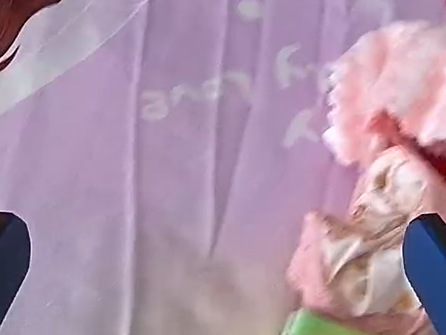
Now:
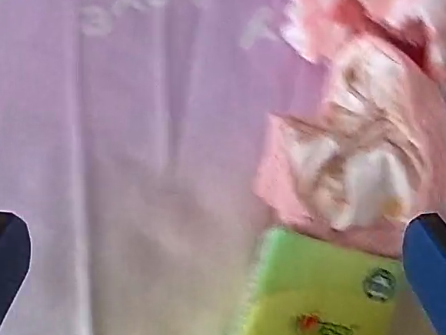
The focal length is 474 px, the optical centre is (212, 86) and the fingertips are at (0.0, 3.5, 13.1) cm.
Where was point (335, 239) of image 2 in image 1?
[353, 324]
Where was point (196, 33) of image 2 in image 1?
[245, 127]
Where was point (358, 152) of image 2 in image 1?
[380, 251]
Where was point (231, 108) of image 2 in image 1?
[271, 200]
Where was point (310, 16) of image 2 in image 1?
[348, 122]
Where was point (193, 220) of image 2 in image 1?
[229, 298]
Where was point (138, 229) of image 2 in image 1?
[179, 301]
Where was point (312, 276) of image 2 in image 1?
out of view
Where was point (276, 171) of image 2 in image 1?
[307, 261]
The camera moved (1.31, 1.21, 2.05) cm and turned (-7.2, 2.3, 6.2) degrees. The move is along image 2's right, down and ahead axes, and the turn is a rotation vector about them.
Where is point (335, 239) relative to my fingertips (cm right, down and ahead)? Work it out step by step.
In image 1: (353, 324)
Lens distortion: too large to triangulate
Depth by eye ~ 14.1 cm
Right of the camera ~ 3.9 cm
Down from the camera ~ 4.8 cm
From the fingertips = (right, down, depth) - fingertips = (3.9, 4.8, 14.1) - (0.0, 3.5, 13.1) = (3.9, 1.3, 1.0) cm
Between the fingers? maybe
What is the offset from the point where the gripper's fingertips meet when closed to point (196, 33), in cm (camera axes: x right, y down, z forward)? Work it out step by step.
In image 1: (245, 127)
Lens distortion: small
Corrected for the turn = (245, 127) rotated by (7.2, -2.3, -6.2) degrees = (227, 65)
Shift in y = 65 - 33 = 32 px
Pixels from centre = 65 - 86 = -21 px
Depth = (focal length * move down - pixels from centre * move ahead) / shift = (474 * 1.21 - (-21) * 2.05) / 32 = (573.54 - (-43.05)) / 32 = 616.59 / 32 = 19.3 cm
Right of the camera = (x - centre x) * depth / focal length = (196 - 212) * 19.3 / 474 = -0.7 cm
Down from the camera = (y - centre y) * depth / focal length = (33 - 86) * 19.3 / 474 = -2.2 cm
From the fingertips = (right, down, depth) - fingertips = (-0.7, -2.2, 19.3) - (0.0, 3.5, 13.1) = (-0.7, -5.7, 6.2) cm
Between the fingers? no
